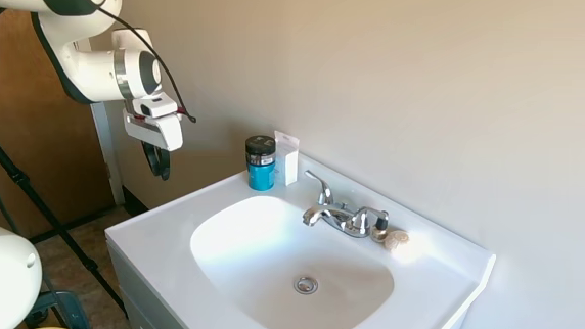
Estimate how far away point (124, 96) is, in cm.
79.8
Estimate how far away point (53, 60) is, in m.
0.686
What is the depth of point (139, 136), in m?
0.976
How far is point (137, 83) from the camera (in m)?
0.779
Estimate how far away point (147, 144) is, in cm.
98.0
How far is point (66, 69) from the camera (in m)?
0.715
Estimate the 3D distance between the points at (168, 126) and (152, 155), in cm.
14.8
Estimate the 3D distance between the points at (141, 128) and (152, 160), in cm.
9.0
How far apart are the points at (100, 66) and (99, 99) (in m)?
0.065
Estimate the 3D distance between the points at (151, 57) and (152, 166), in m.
0.295
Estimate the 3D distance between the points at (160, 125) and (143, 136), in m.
0.112
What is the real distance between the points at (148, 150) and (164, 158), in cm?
5.2
